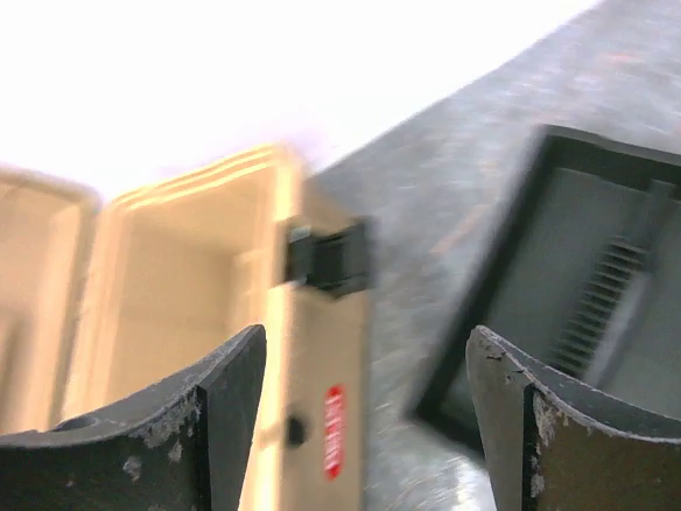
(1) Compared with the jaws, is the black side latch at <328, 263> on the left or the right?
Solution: left
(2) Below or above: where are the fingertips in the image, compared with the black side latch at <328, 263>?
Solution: below
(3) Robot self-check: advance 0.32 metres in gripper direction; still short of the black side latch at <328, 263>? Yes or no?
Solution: no
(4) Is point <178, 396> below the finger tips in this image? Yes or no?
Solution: yes
